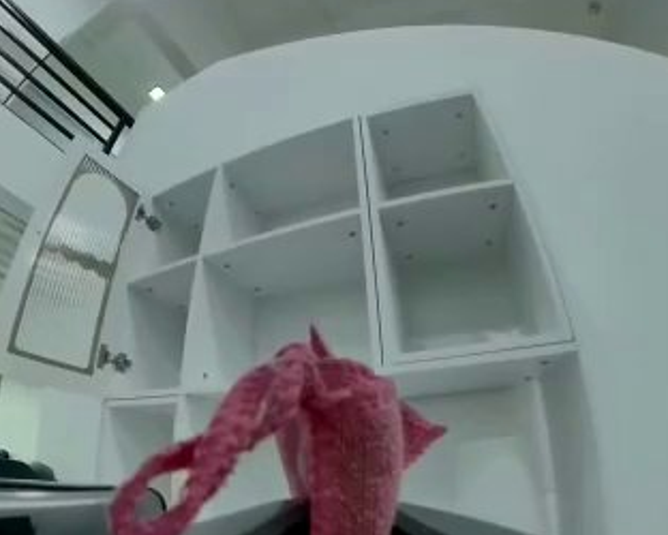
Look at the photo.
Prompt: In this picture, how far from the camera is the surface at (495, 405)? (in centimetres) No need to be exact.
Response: Around 56 centimetres.

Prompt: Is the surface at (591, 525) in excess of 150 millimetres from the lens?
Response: yes

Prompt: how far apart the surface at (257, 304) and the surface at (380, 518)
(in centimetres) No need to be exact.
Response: It's about 85 centimetres.

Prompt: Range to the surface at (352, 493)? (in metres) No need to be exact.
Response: About 0.07 metres.

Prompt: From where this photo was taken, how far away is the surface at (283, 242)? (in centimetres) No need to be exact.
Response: Its depth is about 69 centimetres.

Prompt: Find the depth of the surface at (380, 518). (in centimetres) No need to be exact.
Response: Around 6 centimetres.

